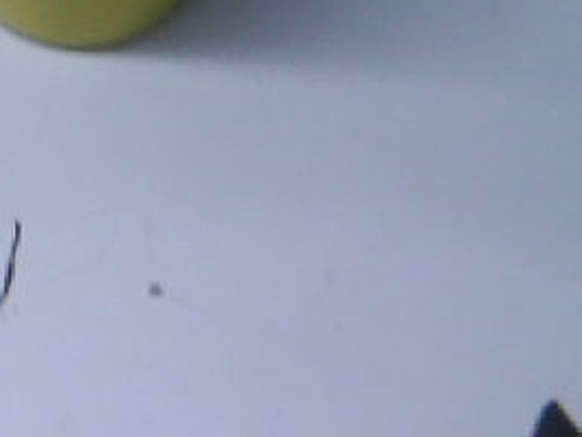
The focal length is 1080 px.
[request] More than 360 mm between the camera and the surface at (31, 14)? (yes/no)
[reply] No
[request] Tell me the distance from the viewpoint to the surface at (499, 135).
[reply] Roughly 288 mm
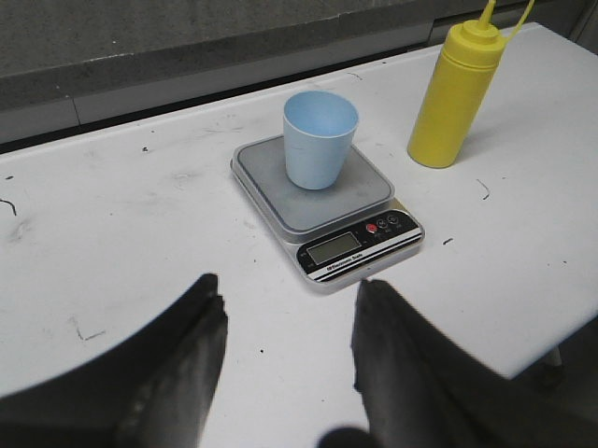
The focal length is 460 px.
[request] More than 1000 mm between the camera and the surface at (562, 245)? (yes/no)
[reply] No
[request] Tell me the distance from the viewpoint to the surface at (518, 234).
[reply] Roughly 523 mm
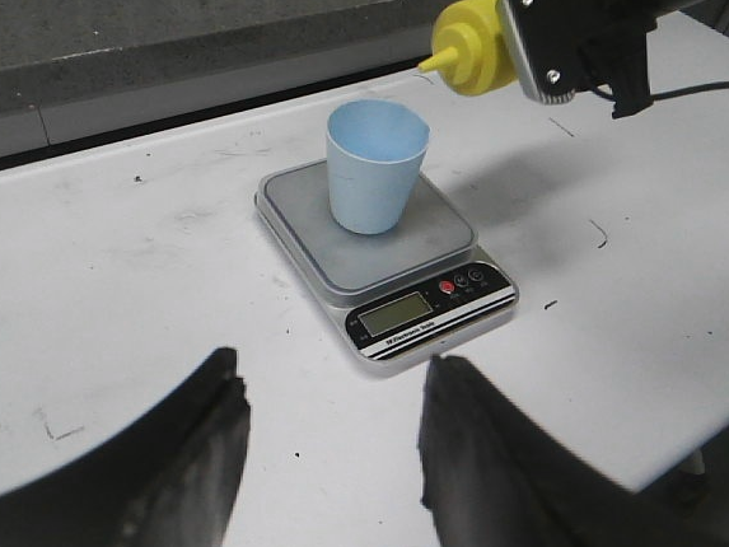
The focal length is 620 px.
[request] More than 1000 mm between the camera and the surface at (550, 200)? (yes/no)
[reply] No
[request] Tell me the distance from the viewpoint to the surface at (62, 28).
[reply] Roughly 537 mm
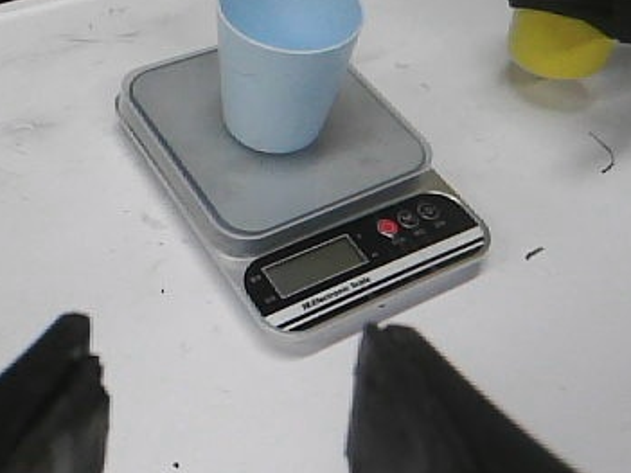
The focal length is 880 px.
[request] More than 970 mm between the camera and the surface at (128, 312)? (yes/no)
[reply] No
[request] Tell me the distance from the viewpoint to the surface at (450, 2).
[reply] Roughly 675 mm
